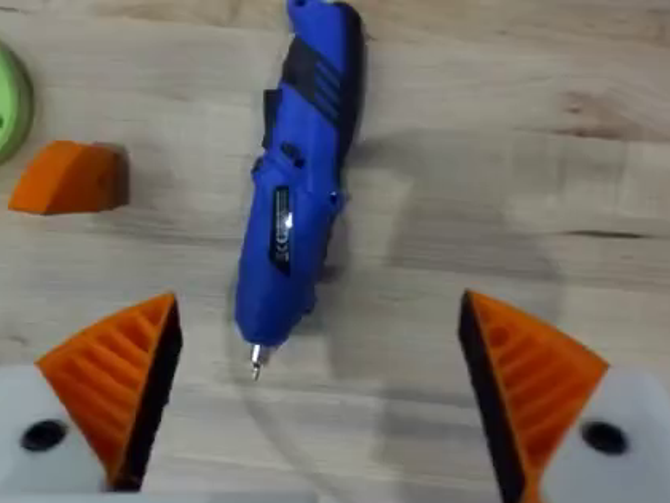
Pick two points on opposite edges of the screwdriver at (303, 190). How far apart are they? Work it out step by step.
Actual size ≈ 5.4 cm
Endpoints: (252, 182), (343, 197)
Size in pixels = √((343 − 252)² + (197 − 182)²) = 92 px
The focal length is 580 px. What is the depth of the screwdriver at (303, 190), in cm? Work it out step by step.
Distance from the camera = focal length × actual size ÷ size in pixels = 580 × 5.4 ÷ 92 = 34.0 cm
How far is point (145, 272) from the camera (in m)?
0.38
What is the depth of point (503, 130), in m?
0.36
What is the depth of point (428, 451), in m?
0.39
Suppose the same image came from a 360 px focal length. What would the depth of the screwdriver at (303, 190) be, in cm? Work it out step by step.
Distance from the camera = focal length × actual size ÷ size in pixels = 360 × 5.4 ÷ 92 = 21.1 cm
